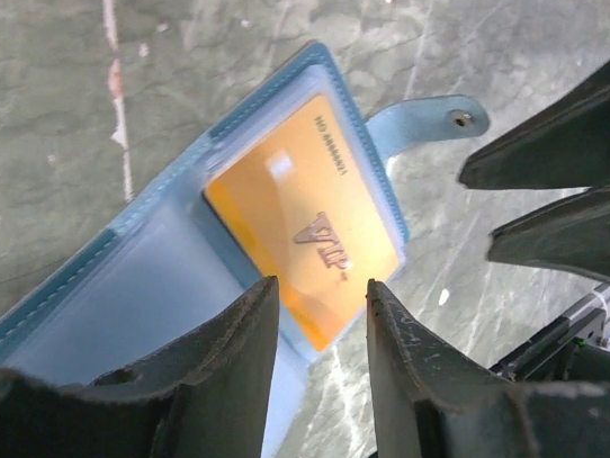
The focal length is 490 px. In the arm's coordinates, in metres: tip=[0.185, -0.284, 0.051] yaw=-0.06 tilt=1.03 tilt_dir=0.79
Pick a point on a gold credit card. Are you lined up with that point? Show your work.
Gold credit card: at (288, 197)
Spot straight below the gripper: (268, 272)
Error right in the picture ~ 0.007 m
Error up in the picture ~ 0.025 m
Picture right, in the arm's axes = (cos(yaw), sin(yaw)) = (cos(-0.06), sin(-0.06)) = (0.998, -0.060)
Picture up, in the arm's axes = (-sin(yaw), cos(yaw)) = (0.060, 0.998)
Move = error right * picture right + error up * picture up = 0.007 * (0.998, -0.060) + 0.025 * (0.060, 0.998) = (0.008, 0.025) m
Target = tip + move = (0.185, -0.284) + (0.008, 0.025) = (0.193, -0.259) m
Distance to move = sqrt(0.008**2 + 0.025**2) = 0.026 m
Lined up (within 0.02 m)? 0.026 >= 0.02, so no
